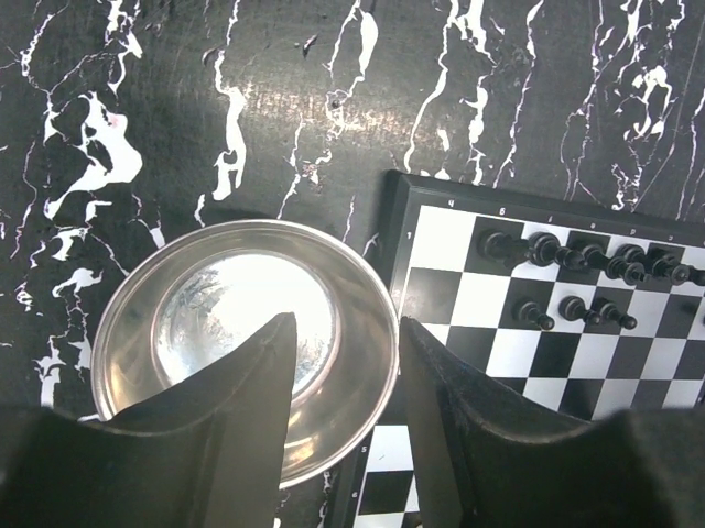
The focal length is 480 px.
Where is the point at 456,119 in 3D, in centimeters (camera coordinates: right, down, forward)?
(5.6, -7.7, 25.6)

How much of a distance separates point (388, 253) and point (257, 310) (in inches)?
2.94

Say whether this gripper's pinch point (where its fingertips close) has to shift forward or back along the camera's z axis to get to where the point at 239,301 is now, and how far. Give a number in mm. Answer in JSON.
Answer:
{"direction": "forward", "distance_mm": 95}

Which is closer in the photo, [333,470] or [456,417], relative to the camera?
[456,417]

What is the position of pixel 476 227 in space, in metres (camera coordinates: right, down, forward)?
(0.067, -0.020, 0.258)

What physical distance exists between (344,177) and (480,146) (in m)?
0.080

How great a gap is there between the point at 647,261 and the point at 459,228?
12.0cm

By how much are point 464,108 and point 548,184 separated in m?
0.072

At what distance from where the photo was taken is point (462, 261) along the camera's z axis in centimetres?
26.1

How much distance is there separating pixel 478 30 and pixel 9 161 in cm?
23.0

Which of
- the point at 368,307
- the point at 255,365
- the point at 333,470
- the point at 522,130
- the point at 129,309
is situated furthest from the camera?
the point at 333,470

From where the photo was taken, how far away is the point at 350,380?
10.01 inches

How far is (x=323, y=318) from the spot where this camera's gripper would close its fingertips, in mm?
108

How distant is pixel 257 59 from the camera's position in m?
0.221

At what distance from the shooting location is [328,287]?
24.9 centimetres

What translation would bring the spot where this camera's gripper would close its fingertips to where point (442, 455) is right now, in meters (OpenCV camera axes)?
(0.016, 0.011, -0.075)

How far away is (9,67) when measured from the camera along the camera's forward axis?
0.639ft

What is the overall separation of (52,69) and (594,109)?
0.916ft

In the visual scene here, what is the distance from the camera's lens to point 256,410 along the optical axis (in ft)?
0.279

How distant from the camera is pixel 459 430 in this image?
6.7cm

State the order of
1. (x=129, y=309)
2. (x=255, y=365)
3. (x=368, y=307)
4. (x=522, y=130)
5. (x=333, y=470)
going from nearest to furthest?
(x=255, y=365) < (x=129, y=309) < (x=368, y=307) < (x=522, y=130) < (x=333, y=470)

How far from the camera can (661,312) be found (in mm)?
315

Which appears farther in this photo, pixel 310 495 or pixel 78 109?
pixel 310 495

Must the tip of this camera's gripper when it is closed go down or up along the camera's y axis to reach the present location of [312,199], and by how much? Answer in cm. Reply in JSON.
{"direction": "up", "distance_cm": 5.2}

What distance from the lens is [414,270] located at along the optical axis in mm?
254

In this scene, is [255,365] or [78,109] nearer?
[255,365]

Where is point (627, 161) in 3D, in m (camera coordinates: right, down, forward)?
(0.171, -0.064, 0.295)
